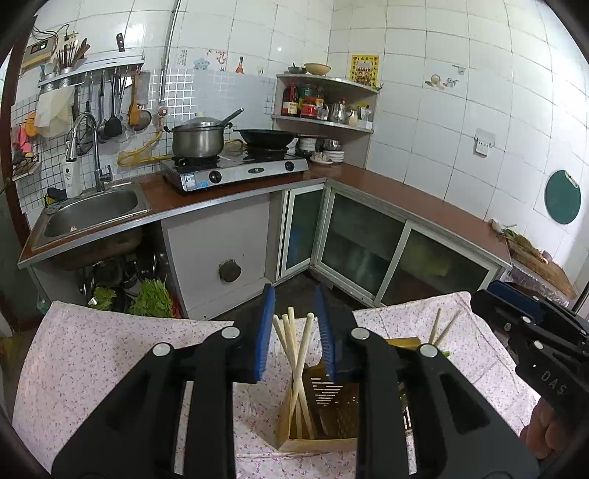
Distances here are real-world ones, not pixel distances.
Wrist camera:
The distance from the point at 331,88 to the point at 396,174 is three feet.
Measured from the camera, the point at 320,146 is six feet away.
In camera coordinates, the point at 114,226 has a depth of two feet.
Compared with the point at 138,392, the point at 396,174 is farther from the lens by five feet.
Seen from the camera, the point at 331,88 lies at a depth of five feet.
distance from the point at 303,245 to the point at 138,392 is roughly five feet
